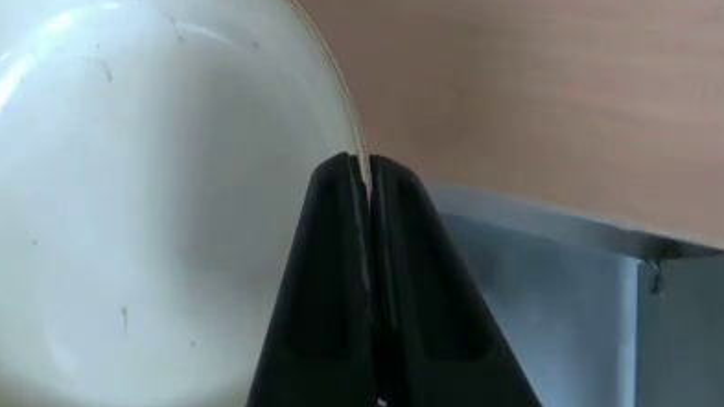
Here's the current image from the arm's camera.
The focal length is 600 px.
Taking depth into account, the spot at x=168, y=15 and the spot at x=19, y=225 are 76 millimetres apart.
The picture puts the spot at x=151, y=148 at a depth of 165 millimetres.
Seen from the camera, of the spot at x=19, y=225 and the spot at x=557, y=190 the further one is the spot at x=557, y=190.
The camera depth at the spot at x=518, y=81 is 230 millimetres.
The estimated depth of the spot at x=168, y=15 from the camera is 159 millimetres.
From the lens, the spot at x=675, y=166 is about 214 millimetres away.
